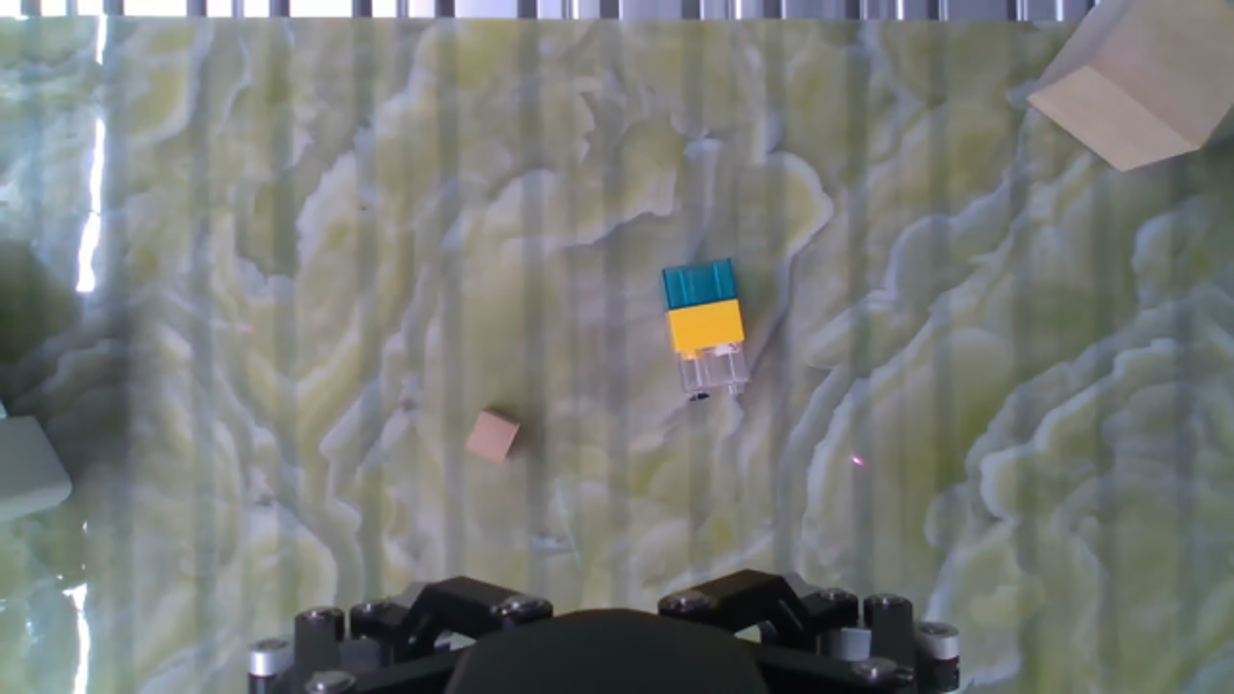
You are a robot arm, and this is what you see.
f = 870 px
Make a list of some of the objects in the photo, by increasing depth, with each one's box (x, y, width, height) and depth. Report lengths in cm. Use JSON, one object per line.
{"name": "large wooden block", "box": [1030, 0, 204, 172], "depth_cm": 36.9}
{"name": "white plastic object", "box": [0, 409, 71, 113], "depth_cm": 39.5}
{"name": "yellow and teal block", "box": [663, 258, 85, 141], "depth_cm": 39.6}
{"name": "small wooden cube", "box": [467, 411, 54, 52], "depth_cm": 40.8}

